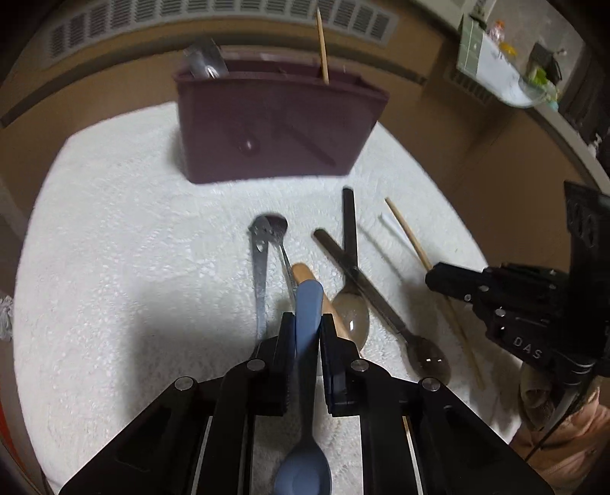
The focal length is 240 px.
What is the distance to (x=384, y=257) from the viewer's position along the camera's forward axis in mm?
204

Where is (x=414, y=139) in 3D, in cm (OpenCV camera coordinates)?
(29.8, -32.3, 53.8)

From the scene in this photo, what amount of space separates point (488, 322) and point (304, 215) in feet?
0.549

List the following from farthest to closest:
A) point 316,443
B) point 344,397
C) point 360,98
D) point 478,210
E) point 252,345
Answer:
point 478,210 > point 360,98 > point 252,345 > point 316,443 > point 344,397

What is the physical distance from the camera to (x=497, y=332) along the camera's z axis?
0.096m

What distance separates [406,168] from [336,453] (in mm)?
345

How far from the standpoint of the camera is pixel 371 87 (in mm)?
187

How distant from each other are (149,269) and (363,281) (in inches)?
6.41

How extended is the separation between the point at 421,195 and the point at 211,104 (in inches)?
10.47

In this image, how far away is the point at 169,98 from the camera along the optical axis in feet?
0.845

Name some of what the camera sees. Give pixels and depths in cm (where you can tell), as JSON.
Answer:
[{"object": "chopstick", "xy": [322, 41]}, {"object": "blue spoon", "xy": [307, 304], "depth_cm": 11.9}, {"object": "metal spoon", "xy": [203, 63]}, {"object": "white cloth", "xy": [114, 248], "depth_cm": 14.2}]

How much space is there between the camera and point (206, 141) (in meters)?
0.158

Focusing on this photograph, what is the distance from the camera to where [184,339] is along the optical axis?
12.9 cm

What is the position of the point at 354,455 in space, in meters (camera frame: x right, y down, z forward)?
(0.032, 0.131, 0.112)

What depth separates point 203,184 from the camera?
0.639 ft

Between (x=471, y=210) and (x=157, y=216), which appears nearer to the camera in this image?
(x=157, y=216)

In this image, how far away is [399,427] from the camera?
0.147 feet
